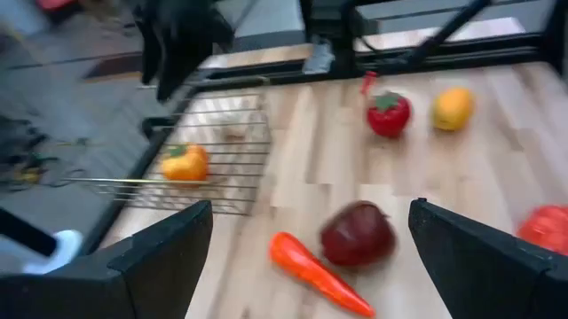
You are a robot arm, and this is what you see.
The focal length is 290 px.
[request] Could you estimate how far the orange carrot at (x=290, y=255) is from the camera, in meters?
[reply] 0.341 m.
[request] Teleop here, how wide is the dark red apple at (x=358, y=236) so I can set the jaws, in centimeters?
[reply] 7.7 cm.
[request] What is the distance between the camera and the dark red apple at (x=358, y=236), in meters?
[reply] 0.307 m.
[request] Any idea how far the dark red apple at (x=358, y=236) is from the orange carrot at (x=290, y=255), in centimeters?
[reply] 8.5 cm.
